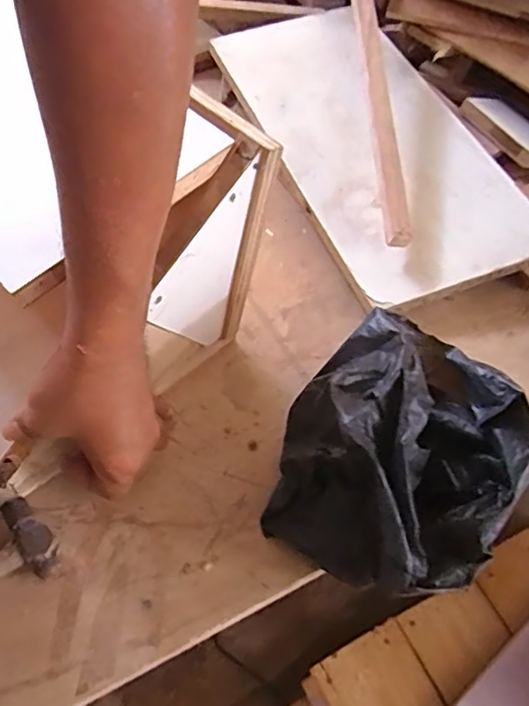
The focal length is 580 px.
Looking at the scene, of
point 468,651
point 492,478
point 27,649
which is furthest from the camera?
point 468,651

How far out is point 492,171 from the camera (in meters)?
0.640

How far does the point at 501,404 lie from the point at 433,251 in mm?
203

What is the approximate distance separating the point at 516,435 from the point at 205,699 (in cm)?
85.6

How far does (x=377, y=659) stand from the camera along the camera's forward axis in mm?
535

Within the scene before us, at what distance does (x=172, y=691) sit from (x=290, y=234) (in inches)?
33.30

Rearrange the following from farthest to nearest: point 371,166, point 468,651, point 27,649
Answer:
point 371,166 → point 468,651 → point 27,649

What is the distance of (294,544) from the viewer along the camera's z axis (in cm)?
43.0

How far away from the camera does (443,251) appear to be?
22.95 inches

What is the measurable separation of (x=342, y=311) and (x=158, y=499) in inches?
9.84

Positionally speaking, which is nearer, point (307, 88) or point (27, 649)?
point (27, 649)

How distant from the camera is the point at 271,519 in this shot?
0.438 metres

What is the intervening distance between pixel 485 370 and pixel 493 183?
27.9cm

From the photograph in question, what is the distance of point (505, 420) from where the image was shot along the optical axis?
428 millimetres

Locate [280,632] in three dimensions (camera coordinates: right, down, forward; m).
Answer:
(0.029, 0.519, 1.069)

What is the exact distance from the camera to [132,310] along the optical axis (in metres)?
0.332

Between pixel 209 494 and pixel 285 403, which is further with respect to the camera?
pixel 285 403

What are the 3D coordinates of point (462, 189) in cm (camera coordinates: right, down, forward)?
(21.5, -17.7, 62.3)

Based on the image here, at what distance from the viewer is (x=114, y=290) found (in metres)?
0.316

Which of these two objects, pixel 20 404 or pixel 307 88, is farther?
pixel 307 88

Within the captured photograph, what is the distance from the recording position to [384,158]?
599 millimetres

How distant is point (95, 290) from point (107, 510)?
0.662 ft

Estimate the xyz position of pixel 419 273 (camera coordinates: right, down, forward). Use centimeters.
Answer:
(15.3, -7.9, 56.8)
